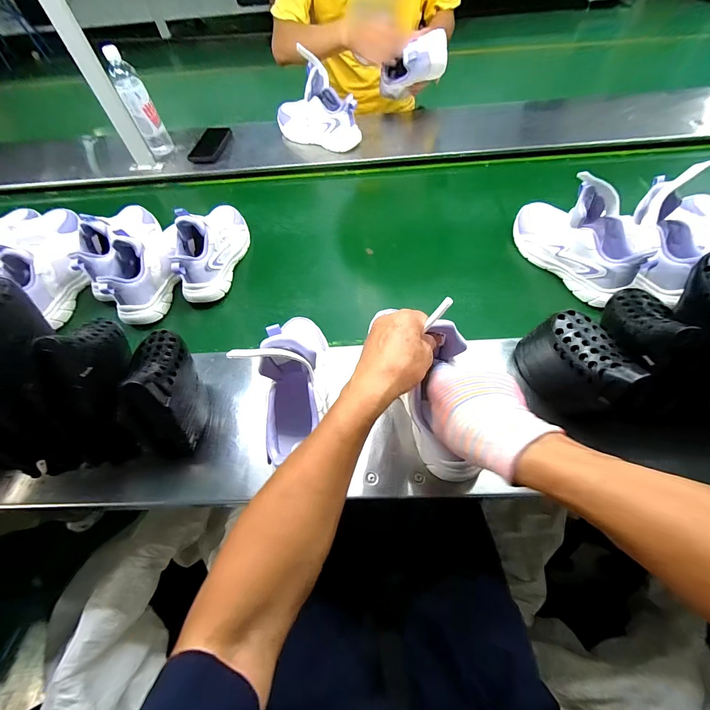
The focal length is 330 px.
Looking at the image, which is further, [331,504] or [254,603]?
[331,504]

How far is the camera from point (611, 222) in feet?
1.863

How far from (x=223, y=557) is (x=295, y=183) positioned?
2.808 feet

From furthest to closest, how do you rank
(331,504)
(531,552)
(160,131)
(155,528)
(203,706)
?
(160,131) → (531,552) → (155,528) → (331,504) → (203,706)

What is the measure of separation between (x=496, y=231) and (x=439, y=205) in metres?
0.148

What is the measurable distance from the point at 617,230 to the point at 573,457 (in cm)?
51.6

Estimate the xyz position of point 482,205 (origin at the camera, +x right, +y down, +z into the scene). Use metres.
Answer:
(0.297, -0.347, 0.772)

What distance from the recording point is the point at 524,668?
406 millimetres

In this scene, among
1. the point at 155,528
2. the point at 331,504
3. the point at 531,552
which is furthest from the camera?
the point at 531,552

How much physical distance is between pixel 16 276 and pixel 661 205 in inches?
43.97

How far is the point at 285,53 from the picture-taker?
0.895 m

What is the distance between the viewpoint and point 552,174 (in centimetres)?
80.7

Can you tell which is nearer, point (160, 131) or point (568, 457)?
point (568, 457)

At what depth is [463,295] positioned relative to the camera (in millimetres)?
669

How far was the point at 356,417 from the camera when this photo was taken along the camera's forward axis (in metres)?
0.293

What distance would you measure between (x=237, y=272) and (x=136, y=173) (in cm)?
47.7

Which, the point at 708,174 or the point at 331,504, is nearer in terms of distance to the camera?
the point at 331,504

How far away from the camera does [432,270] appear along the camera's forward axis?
27.14 inches

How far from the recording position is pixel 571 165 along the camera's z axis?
32.38 inches

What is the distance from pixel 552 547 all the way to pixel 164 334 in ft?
2.956

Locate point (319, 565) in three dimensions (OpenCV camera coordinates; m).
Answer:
(-0.030, 0.175, 0.278)

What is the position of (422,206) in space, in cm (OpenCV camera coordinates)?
(15.7, -34.5, 77.0)

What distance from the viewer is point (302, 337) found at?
0.490 metres
